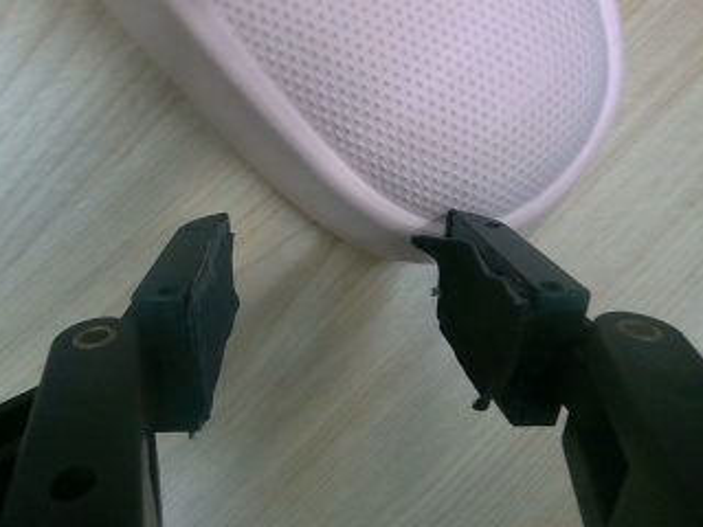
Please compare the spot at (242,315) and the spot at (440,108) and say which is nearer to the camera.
spot at (440,108)
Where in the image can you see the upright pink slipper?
(458,110)
